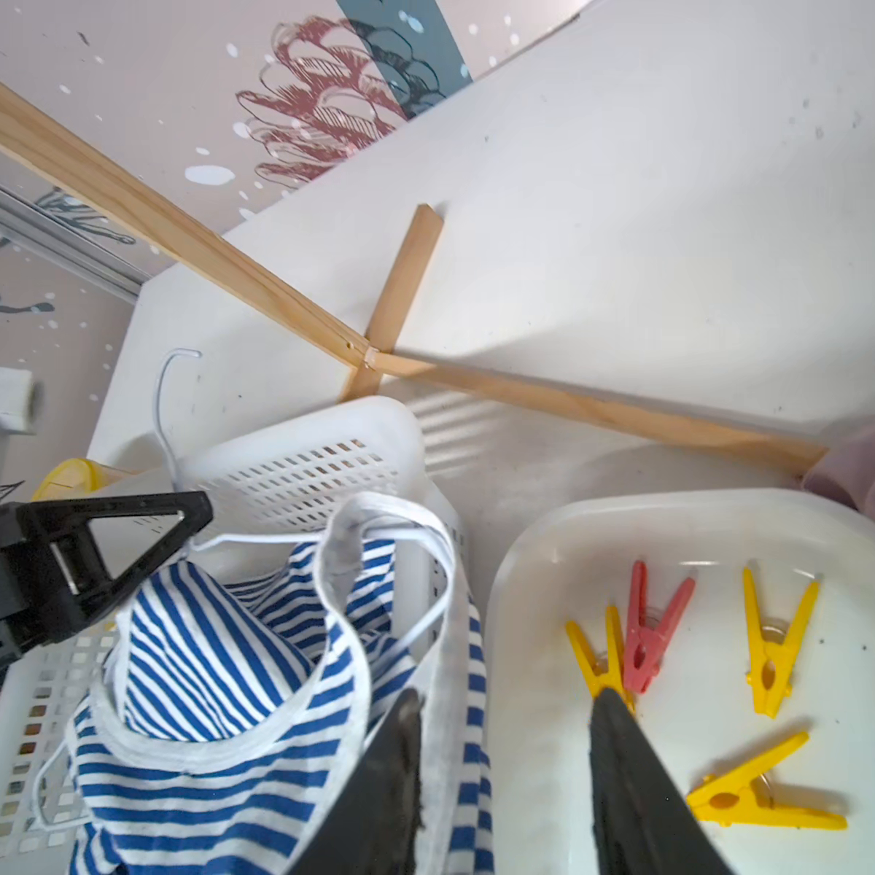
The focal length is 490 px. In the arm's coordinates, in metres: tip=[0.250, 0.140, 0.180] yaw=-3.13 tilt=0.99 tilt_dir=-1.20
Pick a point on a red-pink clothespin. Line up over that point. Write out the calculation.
Red-pink clothespin: pixel (647, 642)
Going straight down, the gripper lands at: (676, 693)
Gap right in the picture ≈ -0.010 m
Gap up in the picture ≈ 0.020 m
Picture right, in the arm's axes = (cos(yaw), sin(yaw)) = (cos(-3.13), sin(-3.13)) = (-1.000, -0.012)
Picture up, in the arm's axes = (-sin(yaw), cos(yaw)) = (0.012, -1.000)
Move = gap right * picture right + gap up * picture up = -0.010 * (-1.000, -0.012) + 0.020 * (0.012, -1.000) = (0.010, -0.020) m
Goal = tip + move = (0.250, 0.140) + (0.010, -0.020) = (0.260, 0.120) m
Length of the move = sqrt(0.010^2 + (-0.020)^2) = 0.022 m
Lined up already (within 0.02 m)? 0.022 >= 0.02, so no
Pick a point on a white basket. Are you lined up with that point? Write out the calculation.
White basket: pixel (277, 475)
Going straight down, the gripper lands at: (676, 693)
Gap right in the picture ≈ -0.205 m
Gap up in the picture ≈ 0.108 m
Picture right, in the arm's axes = (cos(yaw), sin(yaw)) = (cos(-3.13), sin(-3.13)) = (-1.000, -0.012)
Picture up, in the arm's axes = (-sin(yaw), cos(yaw)) = (0.012, -1.000)
Move = gap right * picture right + gap up * picture up = -0.205 * (-1.000, -0.012) + 0.108 * (0.012, -1.000) = (0.206, -0.106) m
Goal = tip + move = (0.250, 0.140) + (0.206, -0.106) = (0.456, 0.034) m
Length of the move = sqrt(0.206^2 + (-0.106)^2) = 0.232 m
Lined up (within 0.02 m)? 0.232 >= 0.02, so no
